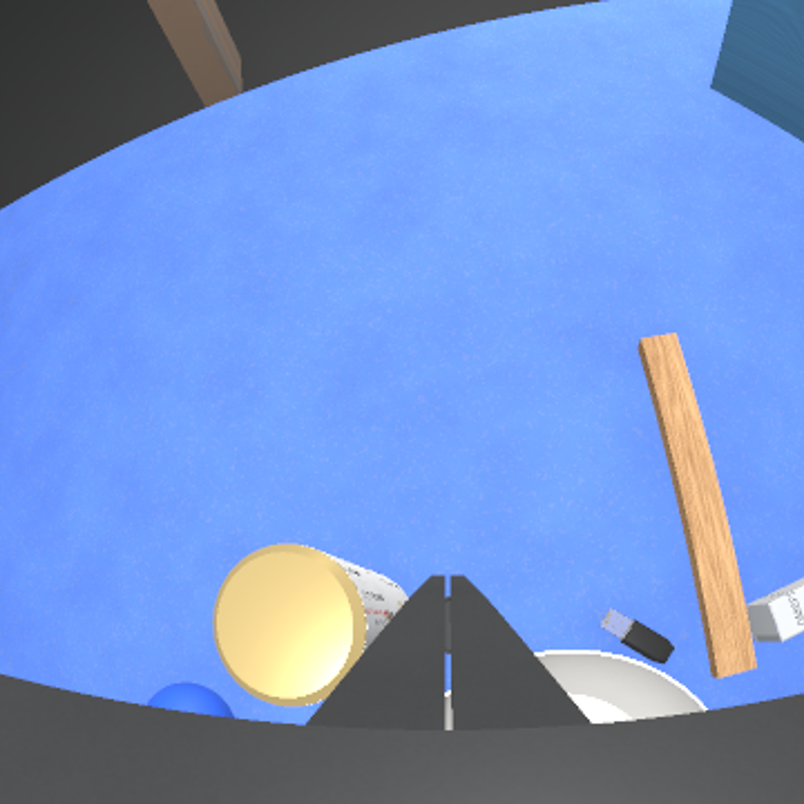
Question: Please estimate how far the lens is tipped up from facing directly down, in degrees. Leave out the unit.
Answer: 24

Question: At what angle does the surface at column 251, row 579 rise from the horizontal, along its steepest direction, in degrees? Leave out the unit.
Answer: 1

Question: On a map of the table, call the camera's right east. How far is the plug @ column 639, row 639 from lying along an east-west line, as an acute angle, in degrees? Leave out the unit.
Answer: 37

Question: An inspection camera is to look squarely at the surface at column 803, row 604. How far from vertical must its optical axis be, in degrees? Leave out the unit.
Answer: 1

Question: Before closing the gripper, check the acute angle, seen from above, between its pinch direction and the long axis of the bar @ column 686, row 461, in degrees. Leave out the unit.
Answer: 82

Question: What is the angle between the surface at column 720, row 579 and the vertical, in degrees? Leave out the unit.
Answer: 90

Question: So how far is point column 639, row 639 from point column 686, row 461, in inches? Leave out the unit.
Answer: 4.1

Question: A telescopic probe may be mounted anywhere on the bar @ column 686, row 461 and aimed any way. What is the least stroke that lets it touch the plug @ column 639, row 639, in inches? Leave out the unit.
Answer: 0.8

